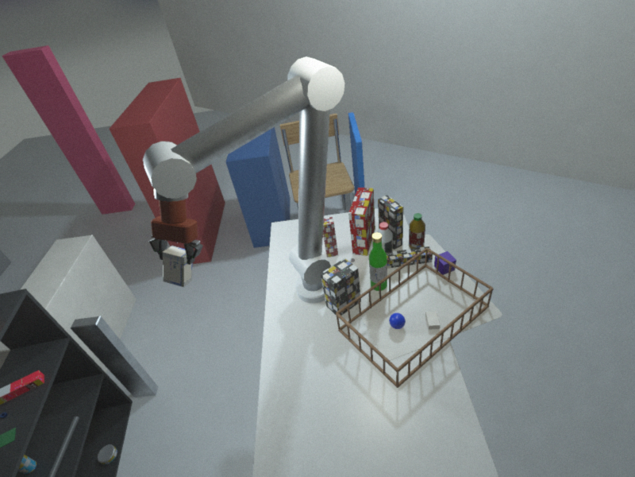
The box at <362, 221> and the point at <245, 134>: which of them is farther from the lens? The box at <362, 221>.
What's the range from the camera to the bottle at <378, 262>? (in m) 1.25 m.
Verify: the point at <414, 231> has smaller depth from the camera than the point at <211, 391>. Yep.
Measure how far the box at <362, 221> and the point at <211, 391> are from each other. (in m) 1.44 m.
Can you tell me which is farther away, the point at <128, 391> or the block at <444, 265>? The point at <128, 391>.
